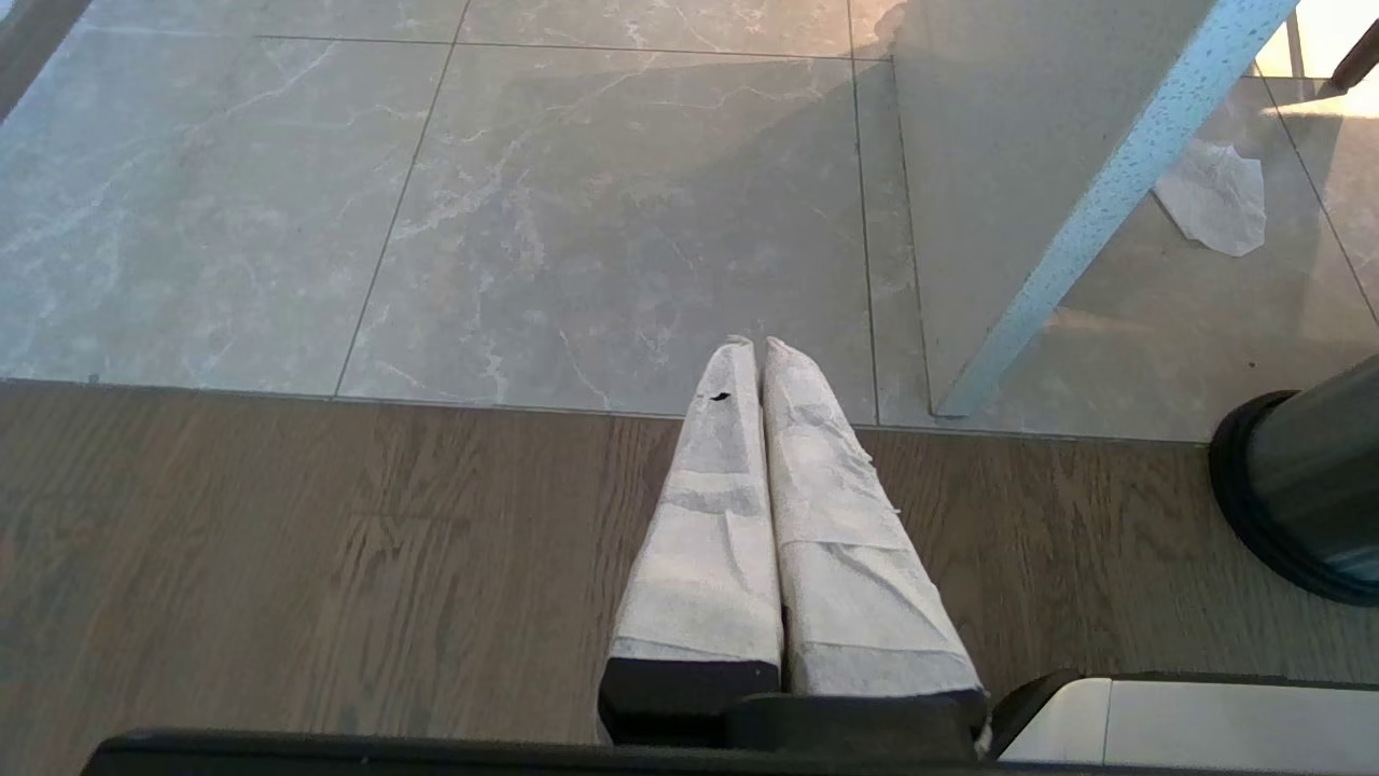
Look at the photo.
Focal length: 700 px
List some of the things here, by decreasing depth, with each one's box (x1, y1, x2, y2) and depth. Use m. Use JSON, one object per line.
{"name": "crumpled white tissue", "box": [1154, 139, 1266, 257], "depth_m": 0.942}
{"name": "metal trash can", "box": [1209, 356, 1379, 607], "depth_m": 0.690}

